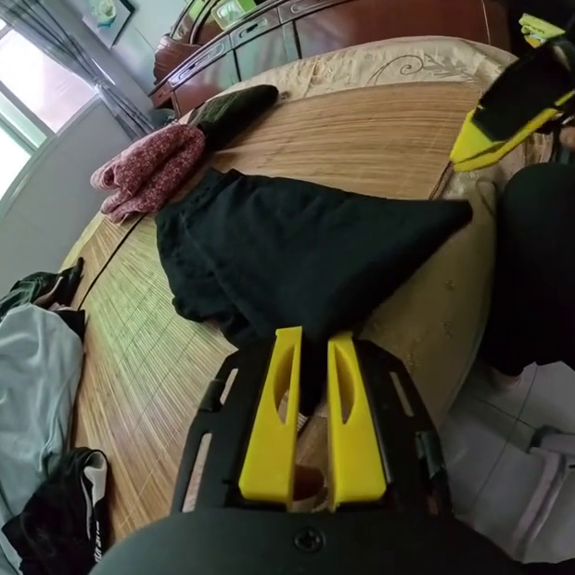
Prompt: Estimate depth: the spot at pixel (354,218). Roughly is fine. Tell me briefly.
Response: Close to 27 cm.

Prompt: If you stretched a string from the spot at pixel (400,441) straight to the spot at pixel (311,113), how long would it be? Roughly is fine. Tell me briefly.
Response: Just about 70 cm.

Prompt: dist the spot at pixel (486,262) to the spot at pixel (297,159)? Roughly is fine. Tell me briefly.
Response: The distance is about 35 cm.

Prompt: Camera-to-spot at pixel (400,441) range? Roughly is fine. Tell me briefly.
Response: Around 6 cm.

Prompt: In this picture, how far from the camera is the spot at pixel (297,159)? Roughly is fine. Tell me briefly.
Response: Roughly 45 cm from the viewpoint.

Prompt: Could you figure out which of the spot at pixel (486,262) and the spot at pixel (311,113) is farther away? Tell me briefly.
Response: The spot at pixel (311,113) is farther.

